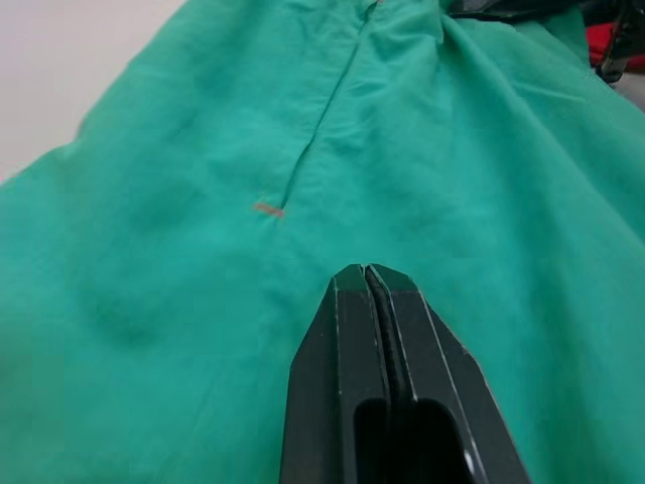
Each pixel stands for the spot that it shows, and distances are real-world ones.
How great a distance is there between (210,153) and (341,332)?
0.081 meters

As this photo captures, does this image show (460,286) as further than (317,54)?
No

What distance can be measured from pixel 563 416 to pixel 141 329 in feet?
0.304

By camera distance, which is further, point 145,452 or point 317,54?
point 317,54

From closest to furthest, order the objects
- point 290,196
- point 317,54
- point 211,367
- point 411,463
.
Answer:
point 411,463 < point 211,367 < point 290,196 < point 317,54

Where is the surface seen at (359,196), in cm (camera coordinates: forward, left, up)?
(11.9, -1.1, 1.3)

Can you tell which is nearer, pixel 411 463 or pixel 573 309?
pixel 411 463

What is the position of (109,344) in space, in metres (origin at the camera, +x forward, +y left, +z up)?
(0.085, 0.046, -0.022)

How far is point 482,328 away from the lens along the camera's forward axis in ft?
0.315

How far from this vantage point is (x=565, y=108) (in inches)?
5.87

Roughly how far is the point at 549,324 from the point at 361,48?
5.21 inches

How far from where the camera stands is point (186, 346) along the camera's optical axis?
0.287 ft

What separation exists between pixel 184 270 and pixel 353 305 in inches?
1.87

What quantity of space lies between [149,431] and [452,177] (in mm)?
106

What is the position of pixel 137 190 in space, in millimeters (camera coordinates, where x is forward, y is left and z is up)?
(105, 49, 13)

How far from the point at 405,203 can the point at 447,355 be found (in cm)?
6.1

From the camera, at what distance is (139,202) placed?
0.339ft

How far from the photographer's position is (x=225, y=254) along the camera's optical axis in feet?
0.336

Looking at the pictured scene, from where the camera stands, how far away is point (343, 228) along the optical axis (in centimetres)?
11.2

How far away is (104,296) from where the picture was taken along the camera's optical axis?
0.089m

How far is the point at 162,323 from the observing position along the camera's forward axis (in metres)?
0.089

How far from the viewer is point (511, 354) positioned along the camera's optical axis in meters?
0.093

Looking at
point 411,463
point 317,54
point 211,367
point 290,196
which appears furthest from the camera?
point 317,54
